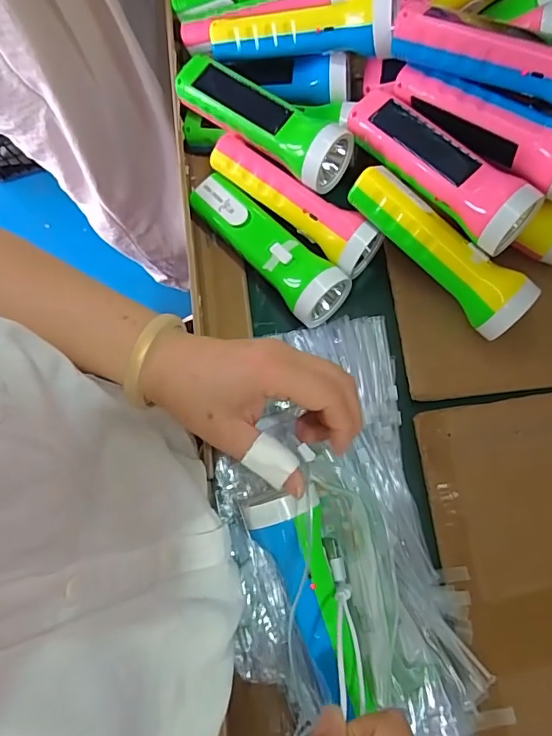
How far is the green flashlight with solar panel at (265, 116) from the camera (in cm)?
40.2
